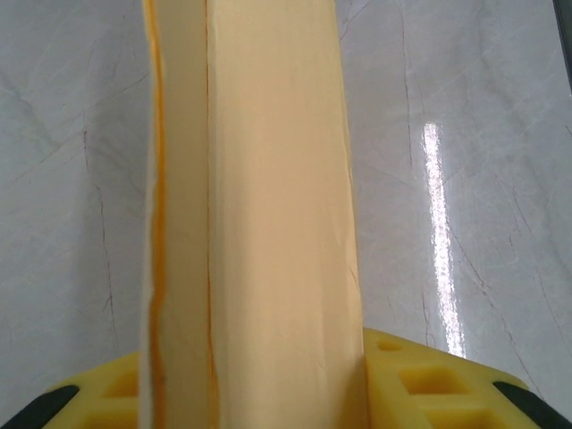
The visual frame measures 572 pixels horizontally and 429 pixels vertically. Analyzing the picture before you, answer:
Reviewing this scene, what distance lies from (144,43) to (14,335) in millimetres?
179

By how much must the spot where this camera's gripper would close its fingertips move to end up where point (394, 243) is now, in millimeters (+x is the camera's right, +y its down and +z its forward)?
(58, -21, 89)

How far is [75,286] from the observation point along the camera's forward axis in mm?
183

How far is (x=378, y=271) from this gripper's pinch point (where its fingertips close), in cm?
10.0

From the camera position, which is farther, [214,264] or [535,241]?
[535,241]

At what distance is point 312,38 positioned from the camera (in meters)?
0.078

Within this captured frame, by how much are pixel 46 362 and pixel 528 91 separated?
29.8 cm

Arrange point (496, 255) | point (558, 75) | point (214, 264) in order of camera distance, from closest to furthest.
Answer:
point (214, 264) < point (496, 255) < point (558, 75)

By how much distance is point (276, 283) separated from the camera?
6.5 cm

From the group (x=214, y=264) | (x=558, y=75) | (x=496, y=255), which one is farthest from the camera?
(x=558, y=75)

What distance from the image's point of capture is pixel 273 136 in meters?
0.070

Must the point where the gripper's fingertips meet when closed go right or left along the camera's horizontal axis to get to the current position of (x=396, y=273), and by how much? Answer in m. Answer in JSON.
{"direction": "right", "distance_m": 0.058}

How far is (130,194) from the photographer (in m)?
0.193

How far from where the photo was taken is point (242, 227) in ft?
0.213

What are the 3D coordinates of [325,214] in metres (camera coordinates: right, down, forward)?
(0.009, 0.000, 0.072)

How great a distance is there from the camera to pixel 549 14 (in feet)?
0.685

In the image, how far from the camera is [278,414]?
0.061 metres

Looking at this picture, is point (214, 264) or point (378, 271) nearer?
point (214, 264)

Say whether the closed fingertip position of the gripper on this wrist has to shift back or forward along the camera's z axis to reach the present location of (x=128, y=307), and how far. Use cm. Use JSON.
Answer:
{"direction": "forward", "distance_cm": 8.7}

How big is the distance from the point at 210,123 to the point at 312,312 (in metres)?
0.041

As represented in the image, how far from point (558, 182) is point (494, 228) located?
4.4 centimetres

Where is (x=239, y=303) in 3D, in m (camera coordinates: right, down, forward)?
(-0.007, 0.016, 0.062)

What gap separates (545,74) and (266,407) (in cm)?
23.8

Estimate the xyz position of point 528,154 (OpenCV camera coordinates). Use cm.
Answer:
(13.6, -3.4, 19.0)

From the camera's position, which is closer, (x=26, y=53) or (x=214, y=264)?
(x=214, y=264)

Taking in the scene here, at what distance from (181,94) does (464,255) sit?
0.165 meters

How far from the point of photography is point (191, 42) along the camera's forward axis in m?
0.071
